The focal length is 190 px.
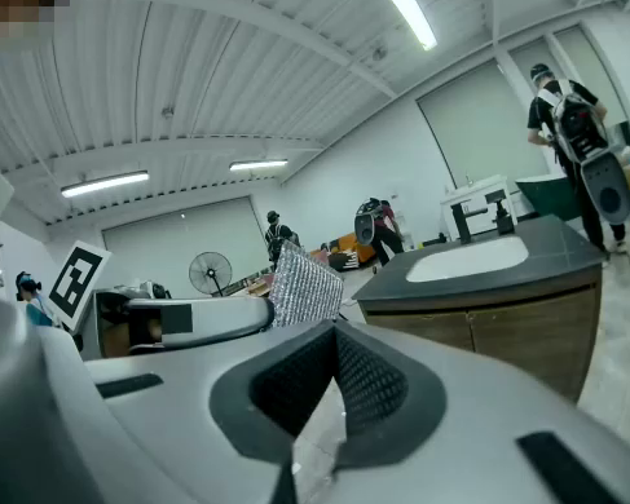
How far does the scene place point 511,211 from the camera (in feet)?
5.991

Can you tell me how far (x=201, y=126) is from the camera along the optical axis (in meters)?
2.074

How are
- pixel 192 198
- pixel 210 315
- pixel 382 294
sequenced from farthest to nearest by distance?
pixel 192 198, pixel 382 294, pixel 210 315

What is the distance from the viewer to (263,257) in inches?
195.62

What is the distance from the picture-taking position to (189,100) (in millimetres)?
1572

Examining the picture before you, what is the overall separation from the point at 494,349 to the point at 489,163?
325.0 centimetres

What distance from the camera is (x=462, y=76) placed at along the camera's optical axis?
1875 mm

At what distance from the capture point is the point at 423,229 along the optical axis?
323.2 cm

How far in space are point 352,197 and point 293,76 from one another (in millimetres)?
2624

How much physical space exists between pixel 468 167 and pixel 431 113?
3.733ft

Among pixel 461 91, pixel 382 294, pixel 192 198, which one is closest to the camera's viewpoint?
pixel 382 294

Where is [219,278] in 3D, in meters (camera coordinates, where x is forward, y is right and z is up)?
(3.565, -1.809, -0.524)

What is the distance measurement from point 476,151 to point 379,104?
186.5 centimetres

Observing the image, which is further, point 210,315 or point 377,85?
point 377,85

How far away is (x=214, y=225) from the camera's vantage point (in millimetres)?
4265

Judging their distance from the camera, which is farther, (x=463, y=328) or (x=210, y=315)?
(x=463, y=328)

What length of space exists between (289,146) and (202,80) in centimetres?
206.1

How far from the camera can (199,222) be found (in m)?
4.069

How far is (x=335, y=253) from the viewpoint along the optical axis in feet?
13.941

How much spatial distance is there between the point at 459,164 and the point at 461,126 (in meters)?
0.653

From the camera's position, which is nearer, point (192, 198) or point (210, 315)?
point (210, 315)

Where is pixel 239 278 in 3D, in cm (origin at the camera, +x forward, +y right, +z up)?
(453.8, -177.1, -64.3)

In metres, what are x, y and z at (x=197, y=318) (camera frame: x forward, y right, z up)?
(0.122, -0.079, -0.046)
